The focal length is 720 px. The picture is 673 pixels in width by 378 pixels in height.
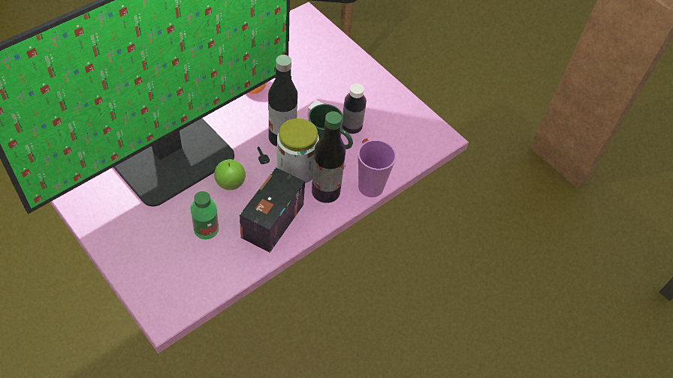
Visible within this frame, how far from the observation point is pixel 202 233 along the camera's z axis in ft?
4.59

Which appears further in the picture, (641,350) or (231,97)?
(641,350)

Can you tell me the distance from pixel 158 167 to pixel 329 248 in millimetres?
1100

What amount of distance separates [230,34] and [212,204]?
327 mm

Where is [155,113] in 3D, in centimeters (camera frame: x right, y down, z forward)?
(-34.7, -14.4, 138.6)

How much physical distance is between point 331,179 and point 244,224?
0.19 m

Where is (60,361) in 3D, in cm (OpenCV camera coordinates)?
(-84.1, 52.8, 220.8)

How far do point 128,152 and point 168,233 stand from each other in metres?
0.18

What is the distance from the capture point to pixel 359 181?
4.882 ft

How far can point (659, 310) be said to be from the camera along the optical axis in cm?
246.4

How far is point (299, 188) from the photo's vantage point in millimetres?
1404

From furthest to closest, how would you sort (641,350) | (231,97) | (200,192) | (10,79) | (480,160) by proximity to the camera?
1. (480,160)
2. (641,350)
3. (231,97)
4. (200,192)
5. (10,79)

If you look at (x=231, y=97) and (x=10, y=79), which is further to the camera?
(x=231, y=97)

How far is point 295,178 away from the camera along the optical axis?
1.42 meters

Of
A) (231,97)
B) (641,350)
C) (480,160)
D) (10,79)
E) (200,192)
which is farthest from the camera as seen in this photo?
(480,160)

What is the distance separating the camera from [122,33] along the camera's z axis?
1197 millimetres

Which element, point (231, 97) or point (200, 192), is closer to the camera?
point (200, 192)

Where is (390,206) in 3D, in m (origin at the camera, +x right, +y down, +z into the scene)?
(0.195, 0.064, 2.636)

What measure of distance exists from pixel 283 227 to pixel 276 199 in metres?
0.07

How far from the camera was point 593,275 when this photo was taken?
2526mm

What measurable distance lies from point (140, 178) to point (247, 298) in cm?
98.2

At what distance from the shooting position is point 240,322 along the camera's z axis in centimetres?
232.7

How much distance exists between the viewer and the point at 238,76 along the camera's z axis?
148.6 cm
